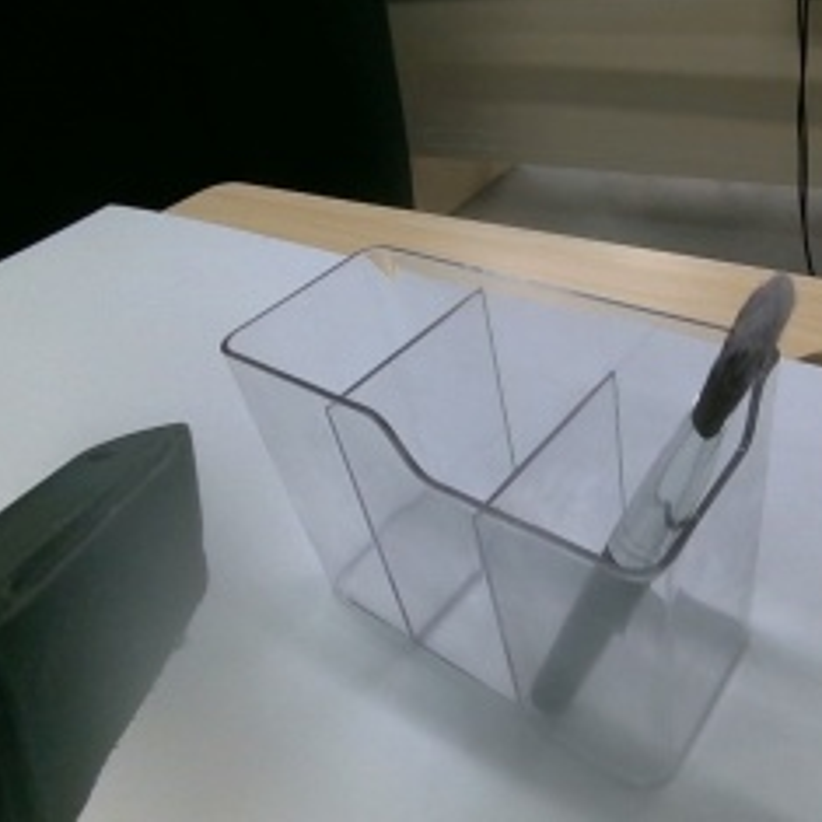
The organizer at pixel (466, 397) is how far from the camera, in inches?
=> 8.7
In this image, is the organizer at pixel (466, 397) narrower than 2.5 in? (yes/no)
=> No.
